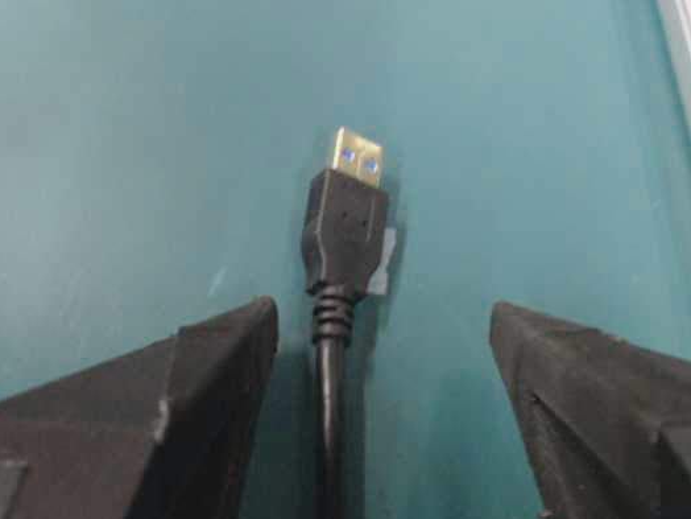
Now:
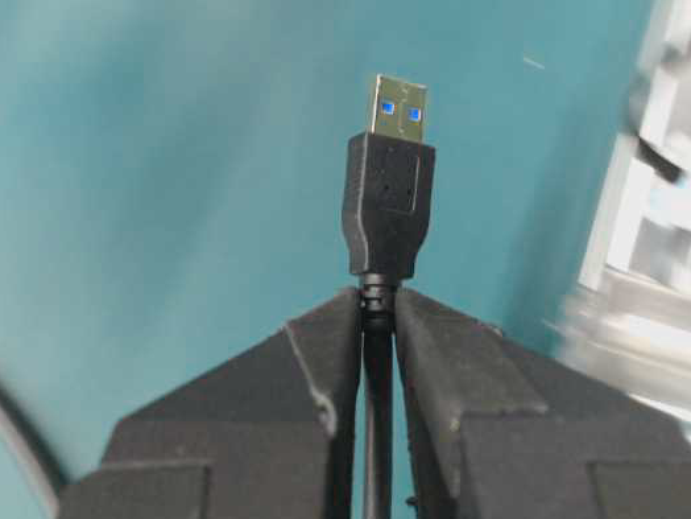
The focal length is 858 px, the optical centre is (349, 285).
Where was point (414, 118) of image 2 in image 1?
moved
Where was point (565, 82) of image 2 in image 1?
out of view
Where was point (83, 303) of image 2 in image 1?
out of view
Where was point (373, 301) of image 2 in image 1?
moved
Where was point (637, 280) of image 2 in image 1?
out of view
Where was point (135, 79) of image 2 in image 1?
out of view
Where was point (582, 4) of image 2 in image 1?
out of view
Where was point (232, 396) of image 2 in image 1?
on the gripper
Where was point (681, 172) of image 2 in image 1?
out of view
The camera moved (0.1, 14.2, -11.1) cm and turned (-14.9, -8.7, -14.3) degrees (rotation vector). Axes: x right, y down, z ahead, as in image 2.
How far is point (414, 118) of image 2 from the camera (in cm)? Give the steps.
Same point in image 1: it moved, so can't triangulate
Depth: about 16.5 cm
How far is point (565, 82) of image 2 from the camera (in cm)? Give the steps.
Same point in image 1: out of view, so can't triangulate
Depth: about 24.3 cm
